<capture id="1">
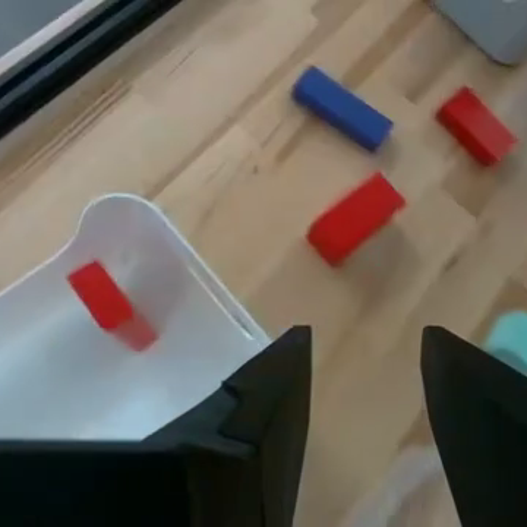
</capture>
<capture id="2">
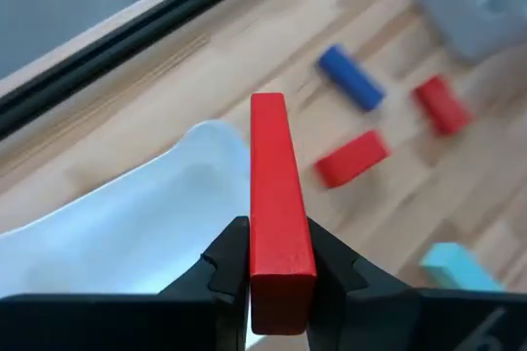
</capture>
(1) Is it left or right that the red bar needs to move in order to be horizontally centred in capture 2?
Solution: left
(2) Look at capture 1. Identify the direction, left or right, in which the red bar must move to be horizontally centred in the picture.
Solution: right
